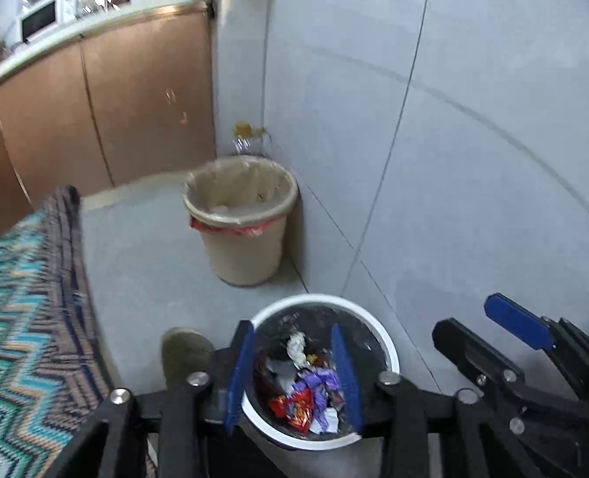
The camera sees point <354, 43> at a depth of 31.8 centimetres.
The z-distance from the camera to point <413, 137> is 27.7 centimetres.
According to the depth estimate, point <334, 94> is 40.9 centimetres from the camera.
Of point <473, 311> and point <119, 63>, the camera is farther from point <119, 63>.
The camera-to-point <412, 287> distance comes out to 33.8 centimetres.
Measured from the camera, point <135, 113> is 77.4 centimetres away.
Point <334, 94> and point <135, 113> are 76.8 centimetres apart.
